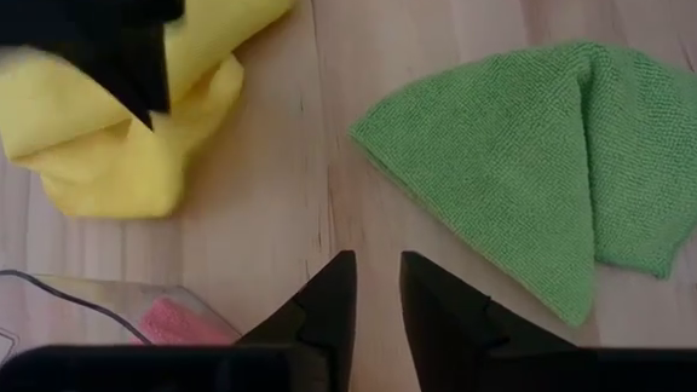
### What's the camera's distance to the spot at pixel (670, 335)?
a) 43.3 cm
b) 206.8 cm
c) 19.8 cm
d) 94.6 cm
c

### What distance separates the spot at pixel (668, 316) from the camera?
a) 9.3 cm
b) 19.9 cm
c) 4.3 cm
b

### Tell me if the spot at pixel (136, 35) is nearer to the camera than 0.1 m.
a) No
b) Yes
a

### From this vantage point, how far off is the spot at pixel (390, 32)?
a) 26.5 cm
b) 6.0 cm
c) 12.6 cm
a

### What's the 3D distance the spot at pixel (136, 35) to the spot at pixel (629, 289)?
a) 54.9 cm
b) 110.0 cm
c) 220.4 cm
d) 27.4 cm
d

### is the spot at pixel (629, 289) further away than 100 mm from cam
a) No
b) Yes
b

